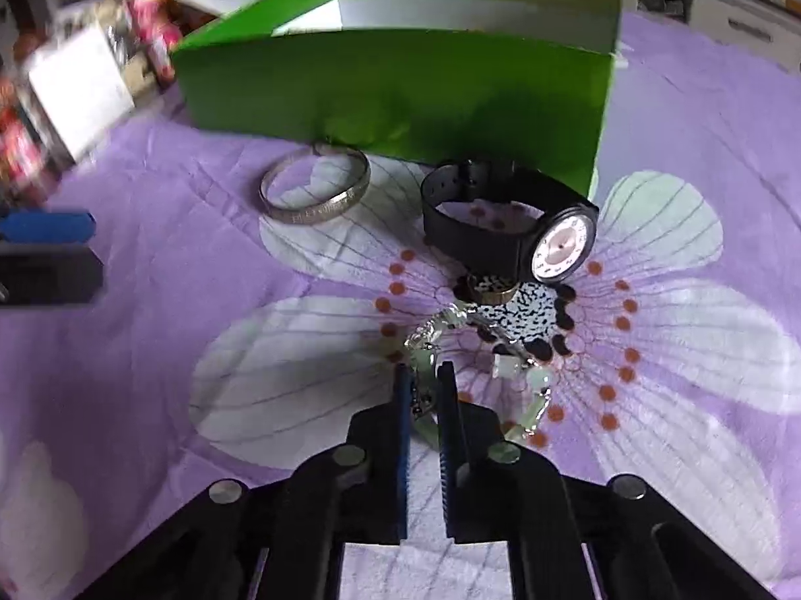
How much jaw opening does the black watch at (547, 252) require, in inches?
2.6 in
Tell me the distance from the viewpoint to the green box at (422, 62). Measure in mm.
154 mm
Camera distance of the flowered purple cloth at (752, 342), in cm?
12.3 cm
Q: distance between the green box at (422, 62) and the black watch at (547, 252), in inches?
3.7 in
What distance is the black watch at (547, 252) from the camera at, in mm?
138 mm
